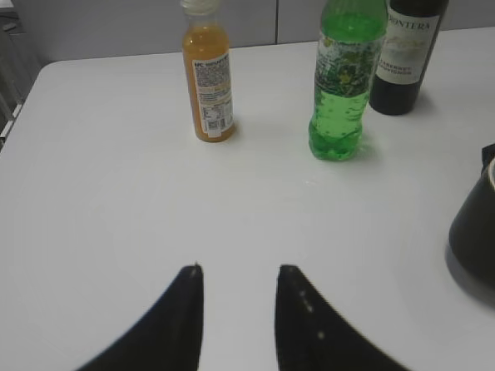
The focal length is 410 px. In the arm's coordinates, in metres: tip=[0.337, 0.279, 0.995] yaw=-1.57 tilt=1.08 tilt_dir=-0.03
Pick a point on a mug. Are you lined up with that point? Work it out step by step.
Mug: at (474, 237)
Going straight down, the gripper lands: below the image
Gap right in the image ≈ 0.202 m
Gap up in the image ≈ 0.137 m
Image right, in the arm's axes = (cos(yaw), sin(yaw)) = (cos(-1.57), sin(-1.57)) = (0.001, -1.000)
Image up, in the arm's axes = (-sin(yaw), cos(yaw)) = (1.000, 0.001)
Move = gap right × image right + gap up × image up = 0.202 × (0.001, -1.000) + 0.137 × (1.000, 0.001) = (0.137, -0.202) m
New position = tip + move = (0.337, 0.279) + (0.137, -0.202) = (0.474, 0.077) m
Length of the move = √(0.137² + (-0.202)²) = 0.244 m
Lined up (within 0.02 m)? 0.244 ≥ 0.02, so no
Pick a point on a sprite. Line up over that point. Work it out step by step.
Sprite: at (343, 83)
Going straight down, the gripper lands: below the image
Gap right in the image ≈ 0.114 m
Gap up in the image ≈ 0.295 m
Image right, in the arm's axes = (cos(yaw), sin(yaw)) = (cos(-1.57), sin(-1.57)) = (0.001, -1.000)
Image up, in the arm's axes = (-sin(yaw), cos(yaw)) = (1.000, 0.001)
Move = gap right × image right + gap up × image up = 0.114 × (0.001, -1.000) + 0.295 × (1.000, 0.001) = (0.295, -0.114) m
New position = tip + move = (0.337, 0.279) + (0.295, -0.114) = (0.632, 0.165) m
Length of the move = √(0.295² + (-0.114)²) = 0.316 m
Lined up before the move (within 0.02 m)? 0.316 ≥ 0.02, so no
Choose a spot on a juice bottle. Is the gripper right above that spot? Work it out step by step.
Juice bottle: at (210, 75)
Going straight down, the gripper lands: below the image
Gap right in the image ≈ -0.020 m
Gap up in the image ≈ 0.332 m
Image right, in the arm's axes = (cos(yaw), sin(yaw)) = (cos(-1.57), sin(-1.57)) = (0.001, -1.000)
Image up, in the arm's axes = (-sin(yaw), cos(yaw)) = (1.000, 0.001)
Move = gap right × image right + gap up × image up = -0.020 × (0.001, -1.000) + 0.332 × (1.000, 0.001) = (0.332, 0.020) m
New position = tip + move = (0.337, 0.279) + (0.332, 0.020) = (0.669, 0.299) m
Length of the move = √(0.332² + 0.020²) = 0.333 m
Lined up (within 0.02 m)? 0.333 ≥ 0.02, so no
